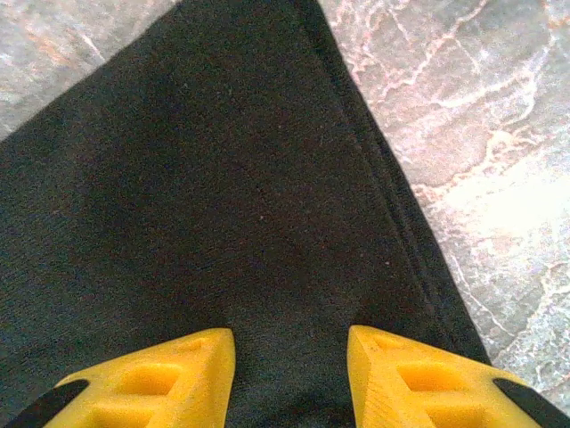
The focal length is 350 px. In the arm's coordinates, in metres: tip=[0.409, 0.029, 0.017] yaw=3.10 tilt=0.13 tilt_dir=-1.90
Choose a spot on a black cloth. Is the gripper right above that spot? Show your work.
Black cloth: pixel (215, 182)
Spot straight below the gripper: (290, 342)
Offset right in the image ≈ -0.017 m
Offset up in the image ≈ 0.044 m
Image right, in the arm's axes = (cos(yaw), sin(yaw)) = (cos(3.10), sin(3.10)) = (-0.999, 0.042)
Image up, in the arm's axes = (-sin(yaw), cos(yaw)) = (-0.042, -0.999)
Move = offset right × image right + offset up × image up = -0.017 × (-0.999, 0.042) + 0.044 × (-0.042, -0.999) = (0.015, -0.045) m
New position = tip + move = (0.409, 0.029) + (0.015, -0.045) = (0.424, -0.016) m
Distance to move = √(0.015² + (-0.045)²) = 0.047 m
Lined up (within 0.02 m)? 0.047 ≥ 0.02, so no
